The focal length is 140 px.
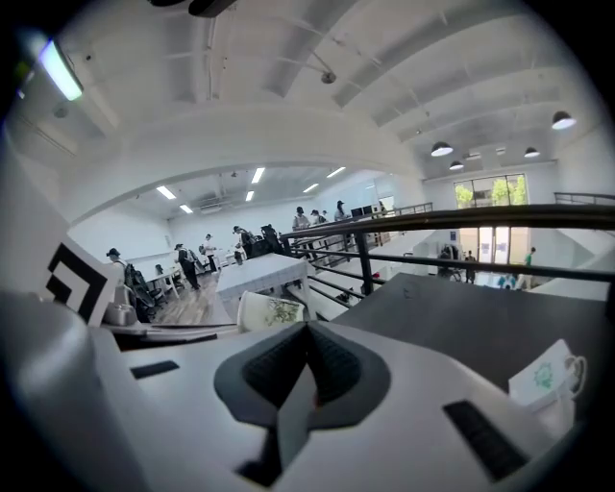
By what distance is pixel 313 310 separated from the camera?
4.668 feet

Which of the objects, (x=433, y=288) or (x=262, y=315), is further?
(x=433, y=288)

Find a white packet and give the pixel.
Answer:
[548, 376]

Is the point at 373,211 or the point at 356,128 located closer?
the point at 356,128

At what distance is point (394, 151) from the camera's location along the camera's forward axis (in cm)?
373.2

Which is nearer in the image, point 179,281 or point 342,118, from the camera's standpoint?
point 342,118

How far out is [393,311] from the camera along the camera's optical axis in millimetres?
405

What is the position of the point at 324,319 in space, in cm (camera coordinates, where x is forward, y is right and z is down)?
(145.5, 16.2, 75.5)

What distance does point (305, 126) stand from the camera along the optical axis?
225.6cm

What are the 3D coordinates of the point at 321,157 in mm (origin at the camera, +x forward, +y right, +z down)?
(2460, 231, -1730)

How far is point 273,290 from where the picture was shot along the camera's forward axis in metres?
2.626

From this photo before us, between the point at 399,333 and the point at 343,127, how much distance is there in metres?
3.894

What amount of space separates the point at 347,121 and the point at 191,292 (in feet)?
19.857

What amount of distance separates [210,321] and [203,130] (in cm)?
283.8

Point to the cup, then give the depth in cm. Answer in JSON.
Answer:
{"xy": [270, 312], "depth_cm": 16.9}

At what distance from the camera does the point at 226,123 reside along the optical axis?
1.589m

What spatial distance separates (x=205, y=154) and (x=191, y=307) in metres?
2.856

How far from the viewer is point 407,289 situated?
0.490 metres

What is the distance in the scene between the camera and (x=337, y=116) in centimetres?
261.2
